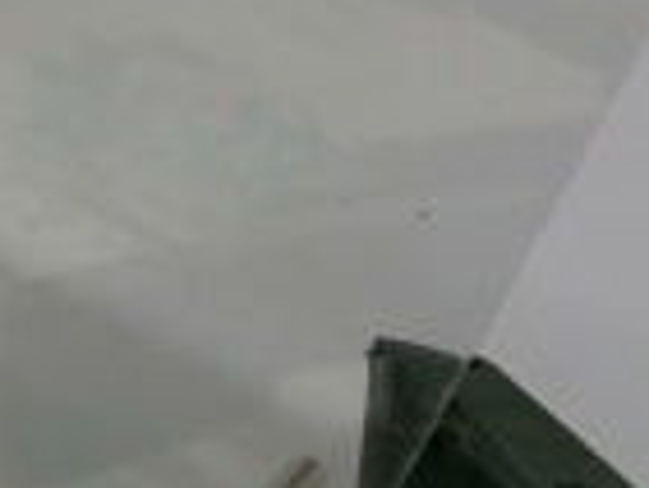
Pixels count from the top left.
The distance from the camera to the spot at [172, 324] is 18 centimeters.
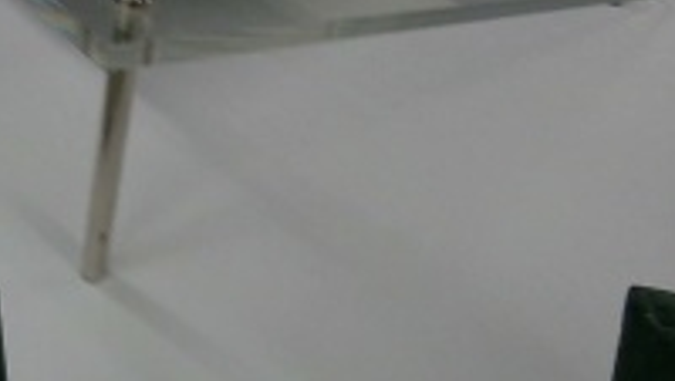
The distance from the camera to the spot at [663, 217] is 21 centimeters.
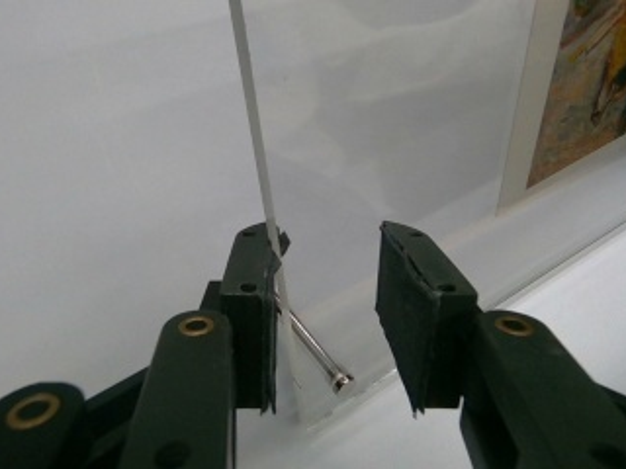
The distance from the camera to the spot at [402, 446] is 14 centimeters.
